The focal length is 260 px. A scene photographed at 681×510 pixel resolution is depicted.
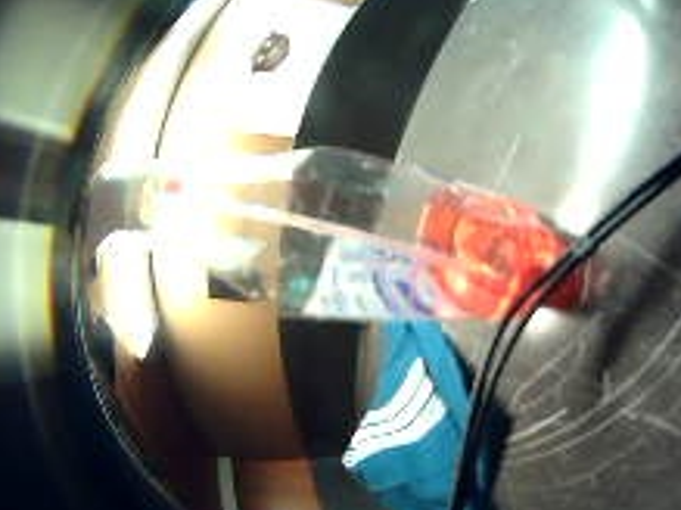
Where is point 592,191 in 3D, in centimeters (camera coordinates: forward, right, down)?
(10.1, 15.3, -4.6)

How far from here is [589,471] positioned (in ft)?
0.207

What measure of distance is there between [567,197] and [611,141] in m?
0.054

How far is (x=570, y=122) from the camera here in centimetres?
12.1

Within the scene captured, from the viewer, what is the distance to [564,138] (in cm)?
12.7

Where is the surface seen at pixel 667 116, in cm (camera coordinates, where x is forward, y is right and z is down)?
(4.2, 16.9, -9.4)

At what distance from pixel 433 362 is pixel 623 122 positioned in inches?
11.05

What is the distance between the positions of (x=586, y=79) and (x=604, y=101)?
0.037 meters

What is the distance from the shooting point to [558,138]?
133 mm

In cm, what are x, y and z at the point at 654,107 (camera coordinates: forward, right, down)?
(5.0, 17.0, -10.4)

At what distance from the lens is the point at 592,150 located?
0.333 ft

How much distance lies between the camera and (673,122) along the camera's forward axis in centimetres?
3.8

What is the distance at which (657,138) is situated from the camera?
51mm

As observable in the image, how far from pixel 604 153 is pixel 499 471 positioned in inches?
10.92

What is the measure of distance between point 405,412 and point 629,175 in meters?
0.351

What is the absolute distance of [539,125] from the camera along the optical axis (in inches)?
6.06

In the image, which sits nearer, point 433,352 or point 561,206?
point 561,206

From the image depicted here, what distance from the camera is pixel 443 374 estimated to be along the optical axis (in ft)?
0.728

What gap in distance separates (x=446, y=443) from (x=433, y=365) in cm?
8.8
